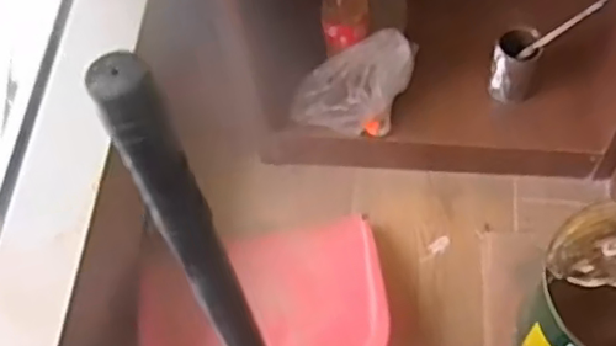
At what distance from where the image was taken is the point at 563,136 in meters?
1.013

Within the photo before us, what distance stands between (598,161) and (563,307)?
0.183 meters

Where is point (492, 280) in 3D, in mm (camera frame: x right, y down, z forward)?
(219, 127, 883)

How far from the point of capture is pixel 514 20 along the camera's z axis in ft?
3.319

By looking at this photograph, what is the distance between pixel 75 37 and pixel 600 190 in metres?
0.661

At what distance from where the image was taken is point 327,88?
88.5cm

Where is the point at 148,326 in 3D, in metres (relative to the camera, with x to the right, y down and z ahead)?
(-0.168, 0.166, 0.838)

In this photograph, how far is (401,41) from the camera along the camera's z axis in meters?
0.877

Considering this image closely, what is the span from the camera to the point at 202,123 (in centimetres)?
98.6

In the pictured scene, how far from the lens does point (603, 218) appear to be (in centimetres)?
68.1

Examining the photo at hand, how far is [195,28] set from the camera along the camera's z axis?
960 millimetres

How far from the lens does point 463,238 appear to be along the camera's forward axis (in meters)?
0.921

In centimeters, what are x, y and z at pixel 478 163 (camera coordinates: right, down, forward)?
(22.2, -1.2, 96.8)

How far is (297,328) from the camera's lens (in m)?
0.878
